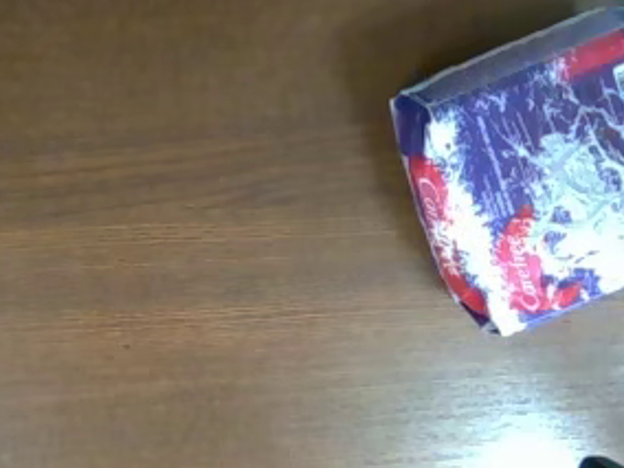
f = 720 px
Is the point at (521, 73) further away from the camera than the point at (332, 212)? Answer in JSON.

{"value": false}

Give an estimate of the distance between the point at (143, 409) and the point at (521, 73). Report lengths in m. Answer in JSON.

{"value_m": 0.259}

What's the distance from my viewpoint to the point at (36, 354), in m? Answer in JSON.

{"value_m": 0.370}

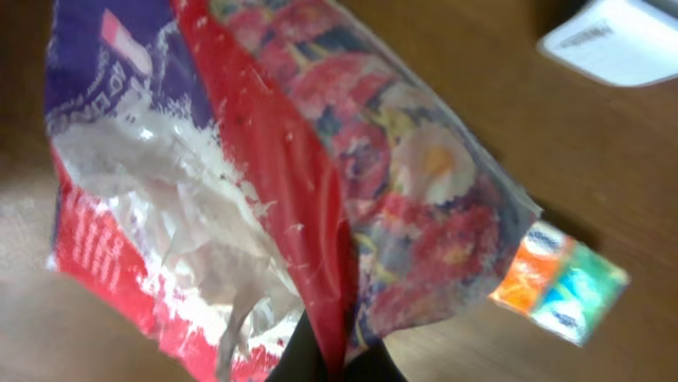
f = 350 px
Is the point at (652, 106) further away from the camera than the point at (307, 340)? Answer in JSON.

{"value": true}

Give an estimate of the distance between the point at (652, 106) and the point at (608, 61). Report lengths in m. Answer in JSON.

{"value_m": 0.077}

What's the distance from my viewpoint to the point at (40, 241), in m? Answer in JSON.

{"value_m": 0.288}

